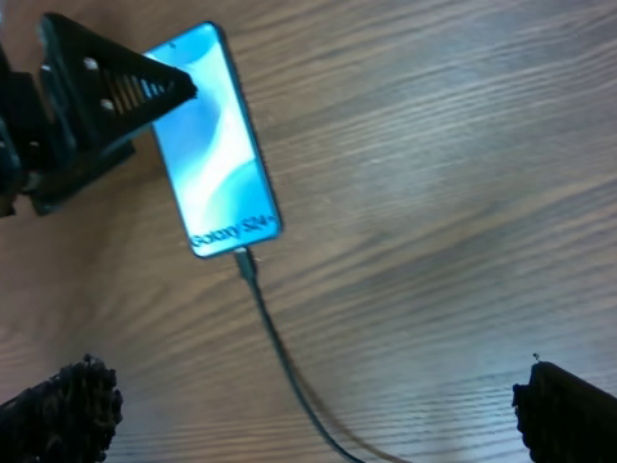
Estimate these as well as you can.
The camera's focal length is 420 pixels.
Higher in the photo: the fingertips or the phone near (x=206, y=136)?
the phone near (x=206, y=136)

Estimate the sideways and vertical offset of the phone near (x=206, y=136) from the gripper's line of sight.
left by 8.8 centimeters and up by 0.7 centimeters

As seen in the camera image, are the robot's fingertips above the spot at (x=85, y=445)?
yes

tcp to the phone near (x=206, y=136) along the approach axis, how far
22.9 centimeters

